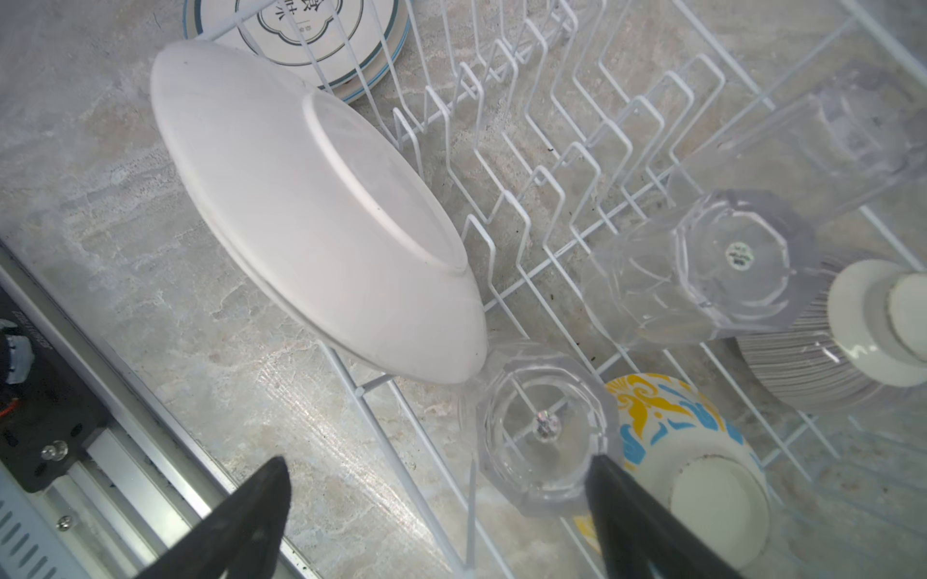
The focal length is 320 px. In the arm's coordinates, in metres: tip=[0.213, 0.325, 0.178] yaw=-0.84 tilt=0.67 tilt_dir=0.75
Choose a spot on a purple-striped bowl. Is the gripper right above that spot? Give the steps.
Purple-striped bowl: at (813, 360)
Going straight down, the gripper lands at: (438, 403)
Gap right in the picture: about 0.224 m
Gap up in the picture: about 0.030 m
Picture right, in the arm's axes = (cos(yaw), sin(yaw)) = (cos(-0.84), sin(-0.84)) = (0.667, -0.745)
Picture up, in the arm's axes = (-sin(yaw), cos(yaw)) = (0.745, 0.667)
Move = gap right * picture right + gap up * picture up = 0.224 * (0.667, -0.745) + 0.030 * (0.745, 0.667) = (0.172, -0.147) m
Goal = tip + move = (0.213, 0.325) + (0.172, -0.147) = (0.385, 0.178) m
Length of the move = sqrt(0.172^2 + (-0.147)^2) = 0.226 m
Lined up (within 0.02 m)? 0.226 >= 0.02, so no
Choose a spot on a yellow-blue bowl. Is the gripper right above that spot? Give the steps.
Yellow-blue bowl: at (676, 435)
Going straight down, the gripper lands at: (438, 403)
Gap right in the picture: about 0.132 m
Gap up in the picture: about -0.008 m
Picture right, in the arm's axes = (cos(yaw), sin(yaw)) = (cos(-0.84), sin(-0.84)) = (0.667, -0.745)
Picture up, in the arm's axes = (-sin(yaw), cos(yaw)) = (0.745, 0.667)
Move = gap right * picture right + gap up * picture up = 0.132 * (0.667, -0.745) + (-0.008) * (0.745, 0.667) = (0.082, -0.104) m
Goal = tip + move = (0.213, 0.325) + (0.082, -0.104) = (0.295, 0.221) m
Length of the move = sqrt(0.082^2 + (-0.104)^2) = 0.132 m
Lined up (within 0.02 m)? 0.132 >= 0.02, so no
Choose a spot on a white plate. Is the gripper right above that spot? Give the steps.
White plate: at (311, 211)
Going straight down, the gripper lands at: (438, 403)
Gap right in the picture: about -0.042 m
Gap up in the picture: about 0.076 m
Picture right, in the arm's axes = (cos(yaw), sin(yaw)) = (cos(-0.84), sin(-0.84)) = (0.667, -0.745)
Picture up, in the arm's axes = (-sin(yaw), cos(yaw)) = (0.745, 0.667)
Move = gap right * picture right + gap up * picture up = -0.042 * (0.667, -0.745) + 0.076 * (0.745, 0.667) = (0.029, 0.082) m
Goal = tip + move = (0.213, 0.325) + (0.029, 0.082) = (0.242, 0.407) m
Length of the move = sqrt(0.029^2 + 0.082^2) = 0.087 m
Lined up (within 0.02 m)? 0.087 >= 0.02, so no
